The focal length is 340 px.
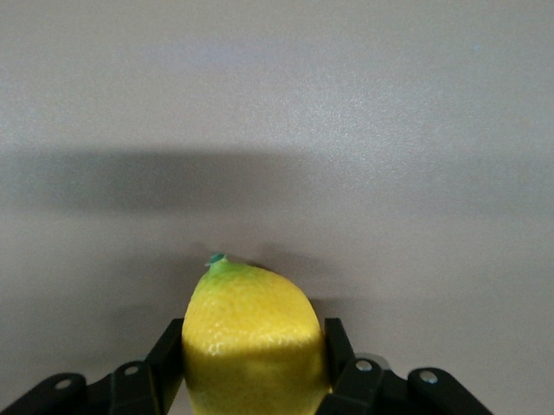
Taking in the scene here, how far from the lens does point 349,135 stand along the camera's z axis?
0.500ft

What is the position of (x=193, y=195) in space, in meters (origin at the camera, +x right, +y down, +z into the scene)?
(-0.039, -0.006, 0.154)

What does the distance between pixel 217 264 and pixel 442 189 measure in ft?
0.36

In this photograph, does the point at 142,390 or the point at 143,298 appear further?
the point at 143,298

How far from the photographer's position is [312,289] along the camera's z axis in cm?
16.3

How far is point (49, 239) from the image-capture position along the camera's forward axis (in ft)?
0.51

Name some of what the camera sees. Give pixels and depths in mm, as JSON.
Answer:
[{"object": "lemon", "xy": [251, 334], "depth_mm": 122}]

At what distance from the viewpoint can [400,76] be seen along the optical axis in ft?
0.49

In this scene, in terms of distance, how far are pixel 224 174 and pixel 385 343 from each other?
11.7 centimetres

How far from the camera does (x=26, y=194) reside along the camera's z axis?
0.496 ft

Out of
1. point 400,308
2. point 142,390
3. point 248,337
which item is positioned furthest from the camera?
point 400,308

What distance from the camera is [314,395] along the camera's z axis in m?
0.12

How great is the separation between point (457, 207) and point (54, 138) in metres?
0.19

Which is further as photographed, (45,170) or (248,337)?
(45,170)

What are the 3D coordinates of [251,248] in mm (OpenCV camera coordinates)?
(-13, 19, 159)

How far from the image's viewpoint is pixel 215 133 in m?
0.15

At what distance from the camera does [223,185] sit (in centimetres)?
15.4

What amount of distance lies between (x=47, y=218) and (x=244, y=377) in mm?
115
